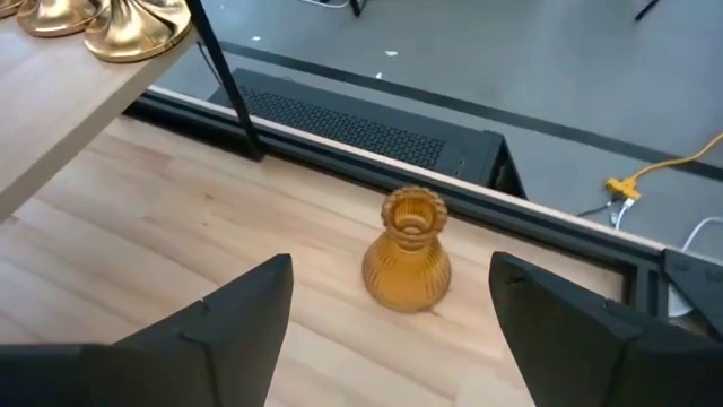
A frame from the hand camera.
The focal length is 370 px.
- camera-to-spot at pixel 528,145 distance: 1.40 m.
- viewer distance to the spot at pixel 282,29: 1.93 m.
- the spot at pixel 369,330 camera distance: 0.27 m.
